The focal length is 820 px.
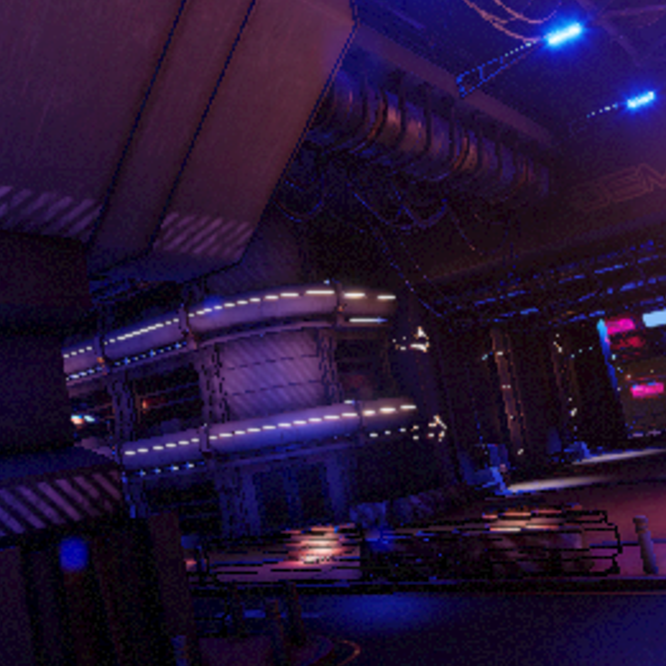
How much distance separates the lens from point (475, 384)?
138 feet

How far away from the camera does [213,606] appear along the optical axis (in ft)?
64.7

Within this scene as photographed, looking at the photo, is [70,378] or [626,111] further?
[70,378]

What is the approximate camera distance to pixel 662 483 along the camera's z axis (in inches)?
1240

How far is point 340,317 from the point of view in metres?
32.3

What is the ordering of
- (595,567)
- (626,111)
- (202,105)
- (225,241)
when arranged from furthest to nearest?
(626,111) → (595,567) → (225,241) → (202,105)

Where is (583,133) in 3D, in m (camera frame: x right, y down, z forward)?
(8.51, -6.96, 33.13)

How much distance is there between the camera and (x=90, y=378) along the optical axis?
111 feet

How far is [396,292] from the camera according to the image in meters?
36.6

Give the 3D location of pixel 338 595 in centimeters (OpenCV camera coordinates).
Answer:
(3, 620, 1909)

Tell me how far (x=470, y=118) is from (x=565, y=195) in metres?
7.43

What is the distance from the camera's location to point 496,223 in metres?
31.5

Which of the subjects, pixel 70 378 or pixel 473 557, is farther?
pixel 70 378

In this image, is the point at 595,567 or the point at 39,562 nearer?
the point at 39,562

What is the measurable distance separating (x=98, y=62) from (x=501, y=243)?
74.2ft

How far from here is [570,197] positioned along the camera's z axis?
109 ft

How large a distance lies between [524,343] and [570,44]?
19.0 meters

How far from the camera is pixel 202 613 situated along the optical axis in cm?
1890

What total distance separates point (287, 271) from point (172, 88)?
61.9ft

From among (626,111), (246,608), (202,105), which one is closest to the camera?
(202,105)

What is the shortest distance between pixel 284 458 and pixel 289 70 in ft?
57.1

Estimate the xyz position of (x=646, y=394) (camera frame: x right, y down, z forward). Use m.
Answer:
(26.62, 5.99, 80.15)

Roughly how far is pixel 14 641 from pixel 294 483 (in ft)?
70.6
